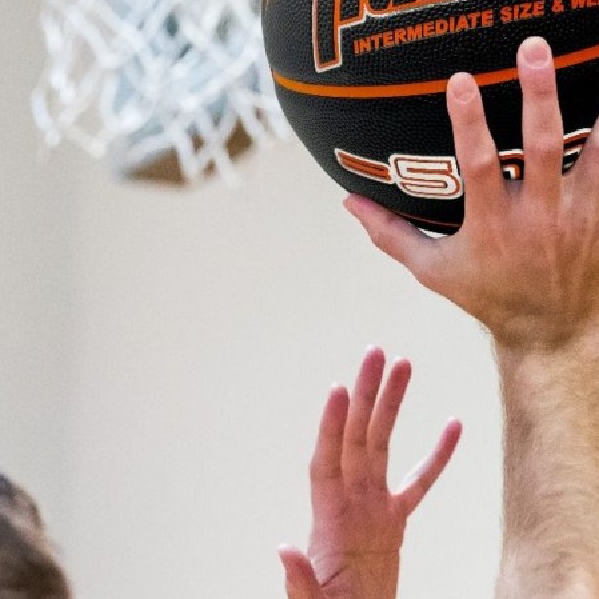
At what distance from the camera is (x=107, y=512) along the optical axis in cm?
534

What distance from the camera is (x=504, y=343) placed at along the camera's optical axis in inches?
46.5

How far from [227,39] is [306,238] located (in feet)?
3.97

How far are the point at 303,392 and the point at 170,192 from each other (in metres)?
1.05

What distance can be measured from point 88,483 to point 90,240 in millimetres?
830

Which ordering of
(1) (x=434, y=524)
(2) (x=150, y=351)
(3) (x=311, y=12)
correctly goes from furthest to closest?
(2) (x=150, y=351), (1) (x=434, y=524), (3) (x=311, y=12)

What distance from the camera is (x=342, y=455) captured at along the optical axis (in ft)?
4.92

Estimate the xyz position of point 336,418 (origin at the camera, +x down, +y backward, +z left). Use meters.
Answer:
(0.10, -1.48, -0.03)

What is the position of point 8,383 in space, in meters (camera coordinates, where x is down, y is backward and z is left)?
(0.28, -5.53, 0.96)

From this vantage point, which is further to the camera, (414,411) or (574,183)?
(414,411)

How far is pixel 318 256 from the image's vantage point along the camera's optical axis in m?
4.68

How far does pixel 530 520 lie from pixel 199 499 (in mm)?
3890

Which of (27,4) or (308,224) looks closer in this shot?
(308,224)

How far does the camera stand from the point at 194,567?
4.93 metres

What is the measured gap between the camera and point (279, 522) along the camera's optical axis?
465 centimetres

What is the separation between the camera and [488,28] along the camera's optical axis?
1.35m

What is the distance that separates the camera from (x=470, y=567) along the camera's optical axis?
399 centimetres

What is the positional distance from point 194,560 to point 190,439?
37 cm

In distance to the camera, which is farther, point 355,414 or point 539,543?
point 355,414

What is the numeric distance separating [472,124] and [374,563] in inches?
19.6

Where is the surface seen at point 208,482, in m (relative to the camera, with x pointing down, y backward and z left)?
(0.54, -4.93, 0.27)

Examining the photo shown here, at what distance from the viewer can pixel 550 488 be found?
3.64 ft

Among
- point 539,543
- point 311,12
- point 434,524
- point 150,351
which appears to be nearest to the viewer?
point 539,543
